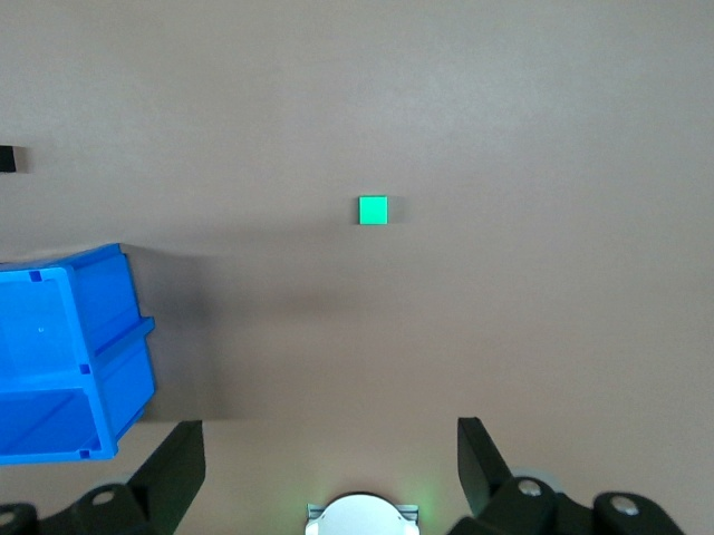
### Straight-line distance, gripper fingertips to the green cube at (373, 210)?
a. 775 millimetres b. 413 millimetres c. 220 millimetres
b

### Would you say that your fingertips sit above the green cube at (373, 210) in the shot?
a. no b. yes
a

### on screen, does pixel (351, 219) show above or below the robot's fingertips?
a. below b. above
b

